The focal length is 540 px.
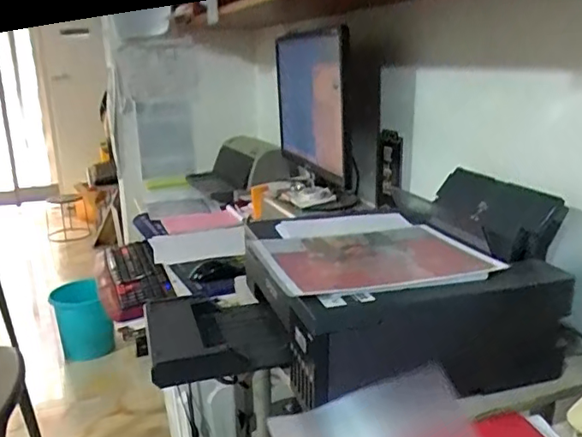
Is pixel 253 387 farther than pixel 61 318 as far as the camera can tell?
No

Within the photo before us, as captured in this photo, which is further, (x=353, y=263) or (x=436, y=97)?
(x=436, y=97)

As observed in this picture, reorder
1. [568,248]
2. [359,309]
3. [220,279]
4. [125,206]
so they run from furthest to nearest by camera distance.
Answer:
[125,206] → [220,279] → [568,248] → [359,309]

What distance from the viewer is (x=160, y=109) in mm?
2296

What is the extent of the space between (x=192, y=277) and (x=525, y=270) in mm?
713

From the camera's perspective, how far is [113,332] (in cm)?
230.2

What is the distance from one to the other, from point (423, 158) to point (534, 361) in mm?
615

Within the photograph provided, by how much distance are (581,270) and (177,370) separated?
610 mm

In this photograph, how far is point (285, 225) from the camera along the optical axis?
3.058 ft

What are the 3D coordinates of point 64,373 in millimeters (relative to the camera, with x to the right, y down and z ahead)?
(-1095, 747, 2622)

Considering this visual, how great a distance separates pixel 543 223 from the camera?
77.9 cm

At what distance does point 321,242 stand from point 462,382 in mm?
294

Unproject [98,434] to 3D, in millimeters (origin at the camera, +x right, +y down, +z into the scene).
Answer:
(-671, 755, 1895)

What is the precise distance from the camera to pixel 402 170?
1250 mm

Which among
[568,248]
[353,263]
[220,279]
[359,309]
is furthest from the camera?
[220,279]

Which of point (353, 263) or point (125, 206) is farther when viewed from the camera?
point (125, 206)

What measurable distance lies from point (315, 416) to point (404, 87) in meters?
0.85

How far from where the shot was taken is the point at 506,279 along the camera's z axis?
2.334 feet

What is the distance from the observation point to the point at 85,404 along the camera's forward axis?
6.524ft

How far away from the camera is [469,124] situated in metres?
1.20

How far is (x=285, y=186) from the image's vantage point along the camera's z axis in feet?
5.06

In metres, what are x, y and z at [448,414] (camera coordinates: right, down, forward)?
(0.175, 0.219, 0.606)

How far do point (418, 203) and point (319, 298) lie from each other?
1.459 feet
